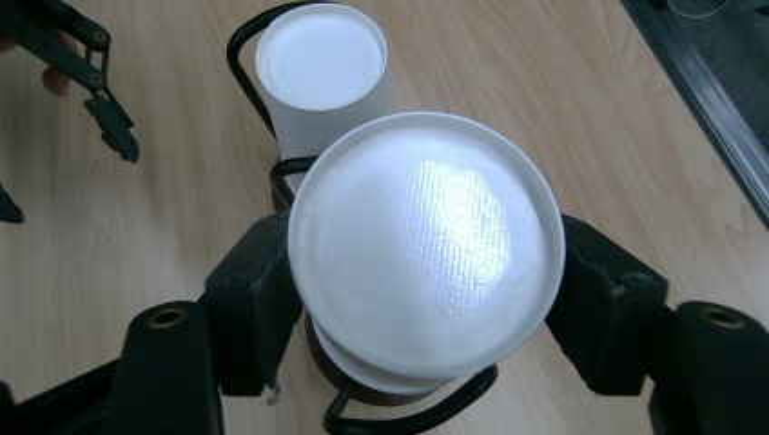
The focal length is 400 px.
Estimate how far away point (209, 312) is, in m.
0.069
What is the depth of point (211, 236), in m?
0.290
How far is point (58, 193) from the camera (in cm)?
30.2
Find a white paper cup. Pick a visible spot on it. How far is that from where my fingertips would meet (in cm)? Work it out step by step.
Where the fingertips would meet: pixel (414, 240), depth ≈ 11.2 cm
White paper cup: pixel (321, 49), depth ≈ 16.5 cm
Ahead = object depth - fingertip depth = 16.5 - 11.2 = 5.3 cm
Right of the fingertips ≈ -3.5 cm
Down from the fingertips ≈ -7.7 cm
Distance = sqrt(ahead^2 + right^2 + down^2) = sqrt(5.3^2 + (-3.5)^2 + (-7.7)^2) = 10.0 cm
